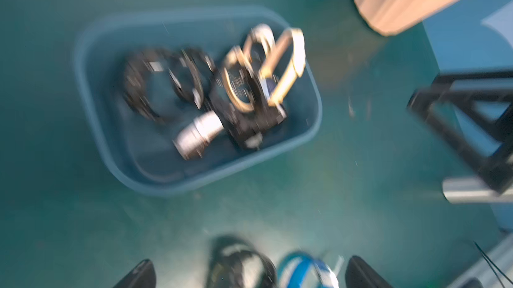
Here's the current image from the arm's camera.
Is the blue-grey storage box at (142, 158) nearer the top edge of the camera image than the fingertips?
Yes

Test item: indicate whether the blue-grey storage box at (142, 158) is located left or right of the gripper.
Left

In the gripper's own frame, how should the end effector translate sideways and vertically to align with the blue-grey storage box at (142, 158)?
Left: 12.0 centimetres and down: 3.6 centimetres

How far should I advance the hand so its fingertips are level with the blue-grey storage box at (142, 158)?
13.6 centimetres

